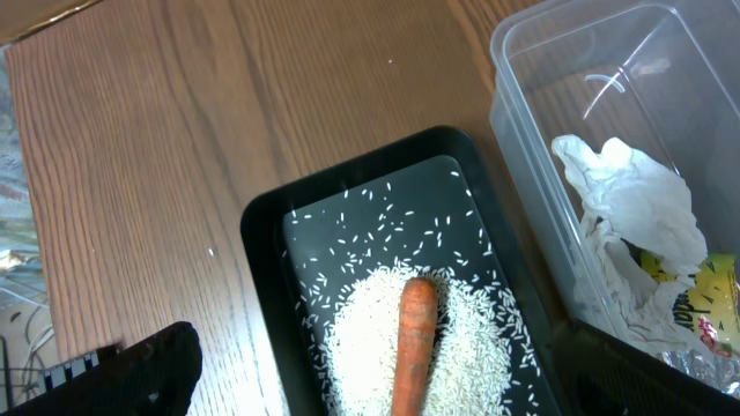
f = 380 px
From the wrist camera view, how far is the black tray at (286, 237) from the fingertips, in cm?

23.6 centimetres

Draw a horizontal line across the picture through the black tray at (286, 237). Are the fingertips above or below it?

Below

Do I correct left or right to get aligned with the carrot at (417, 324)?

Right

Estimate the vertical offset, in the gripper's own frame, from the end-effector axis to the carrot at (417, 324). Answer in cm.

11.8 centimetres down

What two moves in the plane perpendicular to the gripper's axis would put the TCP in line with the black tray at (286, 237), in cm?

7.3 centimetres to the left, 9.0 centimetres down

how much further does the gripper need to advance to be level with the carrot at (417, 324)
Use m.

0.132 metres

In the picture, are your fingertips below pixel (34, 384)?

No

